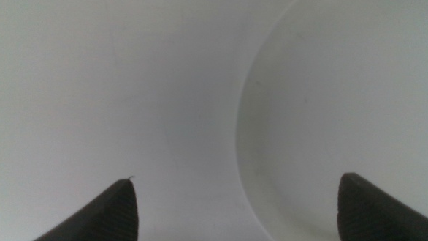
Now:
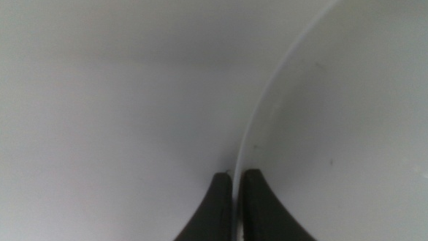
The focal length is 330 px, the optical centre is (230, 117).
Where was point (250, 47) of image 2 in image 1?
[264, 37]
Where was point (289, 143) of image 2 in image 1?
[292, 98]
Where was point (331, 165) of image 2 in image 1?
[321, 111]
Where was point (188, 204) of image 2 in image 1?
[229, 138]
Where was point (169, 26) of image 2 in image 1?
[215, 26]
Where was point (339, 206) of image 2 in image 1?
[329, 140]
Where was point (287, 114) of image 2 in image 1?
[290, 79]
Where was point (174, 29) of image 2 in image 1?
[218, 28]
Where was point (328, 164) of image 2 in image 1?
[319, 111]
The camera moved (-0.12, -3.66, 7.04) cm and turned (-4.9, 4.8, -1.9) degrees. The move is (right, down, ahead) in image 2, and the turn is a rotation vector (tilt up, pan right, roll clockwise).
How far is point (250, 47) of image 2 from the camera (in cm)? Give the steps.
Match in image 1: (264, 37)
Lens distortion: small
Without the rotation = (264, 37) rotated by (4.9, -4.8, 1.9) degrees = (240, 8)
Parallax in y = 8 - 47 = -39 px
Pixels from centre = 8 - 117 = -109 px
Depth = (focal length * move down - pixels from centre * move ahead) / parallax = (330 * (-3.66) - (-109) * 7.04) / (-39) = (-1207.8 - (-767.36)) / (-39) = -440.44 / (-39) = 11.3 cm
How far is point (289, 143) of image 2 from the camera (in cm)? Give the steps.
Match in image 1: (292, 98)
Lens distortion: small
Without the rotation = (292, 98) rotated by (4.9, -4.8, 1.9) degrees = (265, 71)
Parallax in y = 71 - 143 = -72 px
Pixels from centre = 71 - 117 = -46 px
Depth = (focal length * move down - pixels from centre * move ahead) / parallax = (330 * (-3.66) - (-46) * 7.04) / (-72) = (-1207.8 - (-323.84)) / (-72) = -883.96 / (-72) = 12.3 cm
